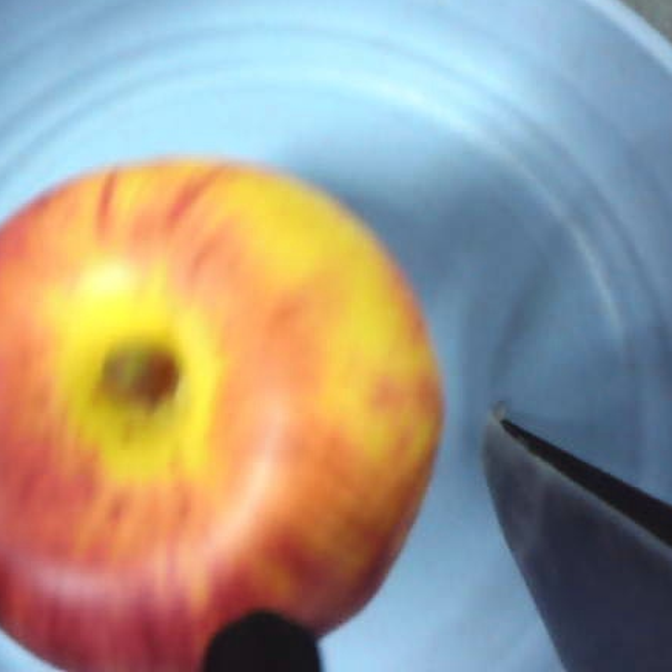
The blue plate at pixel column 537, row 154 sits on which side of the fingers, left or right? I'd say right.
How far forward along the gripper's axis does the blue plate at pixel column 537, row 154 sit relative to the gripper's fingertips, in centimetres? 2.5 cm.
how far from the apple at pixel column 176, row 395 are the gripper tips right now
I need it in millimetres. About 62 mm from the apple at pixel column 176, row 395.
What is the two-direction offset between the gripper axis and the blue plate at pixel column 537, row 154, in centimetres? Move the gripper 5.7 cm right and 4.9 cm up.
